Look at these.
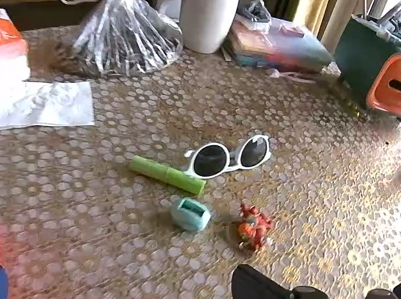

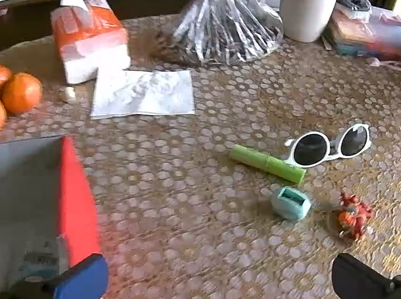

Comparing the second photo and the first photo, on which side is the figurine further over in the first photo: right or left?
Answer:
Left
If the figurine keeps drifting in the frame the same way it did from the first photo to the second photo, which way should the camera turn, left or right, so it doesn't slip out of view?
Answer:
Right
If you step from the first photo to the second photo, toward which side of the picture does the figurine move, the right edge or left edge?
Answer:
Right edge
